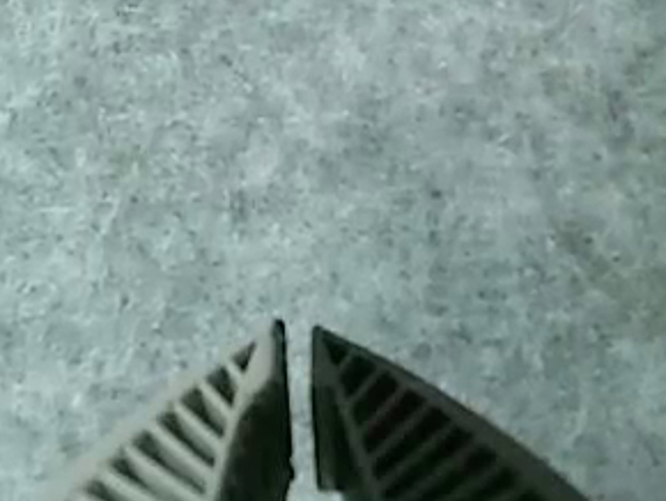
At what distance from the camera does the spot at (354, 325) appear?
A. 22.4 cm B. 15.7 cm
B.
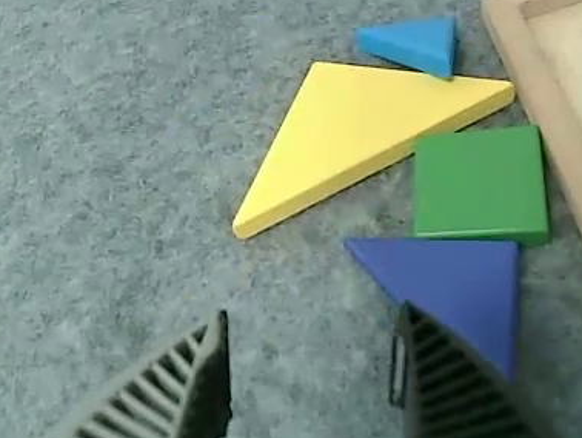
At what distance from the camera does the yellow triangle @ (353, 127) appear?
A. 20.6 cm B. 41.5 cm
A.
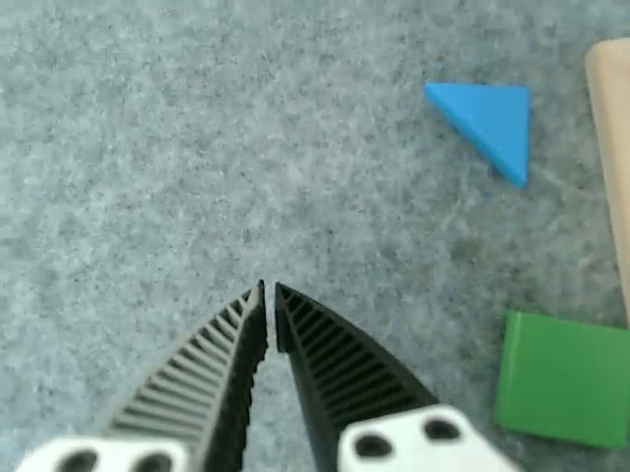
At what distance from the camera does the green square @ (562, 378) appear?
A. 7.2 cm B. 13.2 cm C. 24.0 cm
B.
